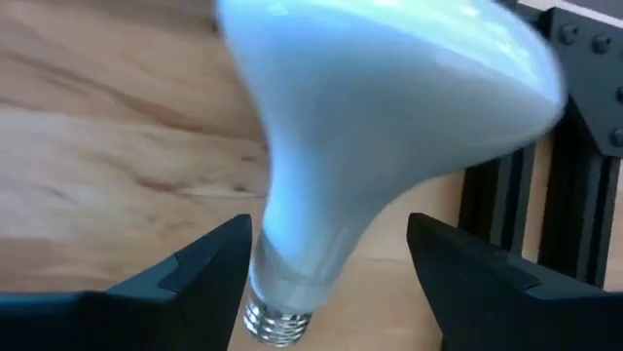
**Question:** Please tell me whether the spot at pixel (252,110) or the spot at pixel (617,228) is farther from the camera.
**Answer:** the spot at pixel (617,228)

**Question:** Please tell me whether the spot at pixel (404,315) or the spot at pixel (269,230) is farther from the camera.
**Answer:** the spot at pixel (404,315)

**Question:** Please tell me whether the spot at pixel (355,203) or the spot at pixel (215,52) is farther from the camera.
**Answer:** the spot at pixel (215,52)

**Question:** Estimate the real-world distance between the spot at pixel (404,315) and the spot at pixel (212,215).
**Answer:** about 0.097 m

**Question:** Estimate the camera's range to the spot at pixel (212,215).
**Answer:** about 0.124 m

